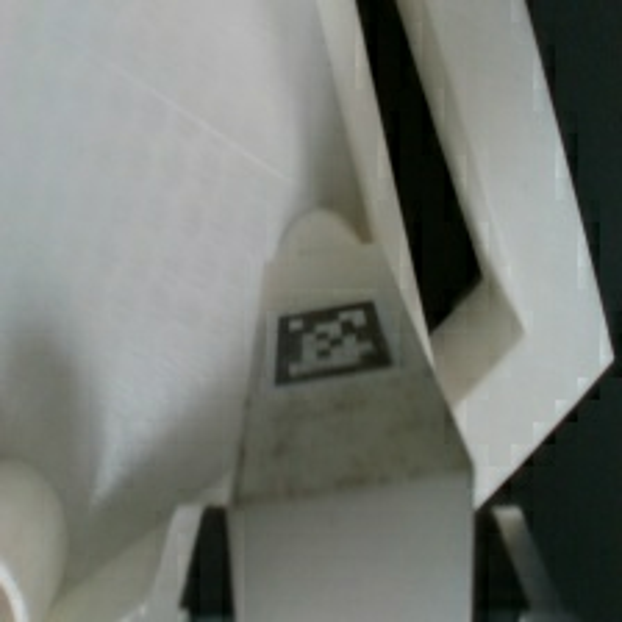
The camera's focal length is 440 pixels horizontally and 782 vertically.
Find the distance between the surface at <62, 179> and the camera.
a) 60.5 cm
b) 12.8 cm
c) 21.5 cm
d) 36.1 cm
b)
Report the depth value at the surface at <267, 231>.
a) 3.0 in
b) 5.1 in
b)
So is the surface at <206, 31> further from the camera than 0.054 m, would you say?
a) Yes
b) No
a)
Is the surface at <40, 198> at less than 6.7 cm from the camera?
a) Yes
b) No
b)
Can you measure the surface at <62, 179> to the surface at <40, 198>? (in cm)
0.8 cm
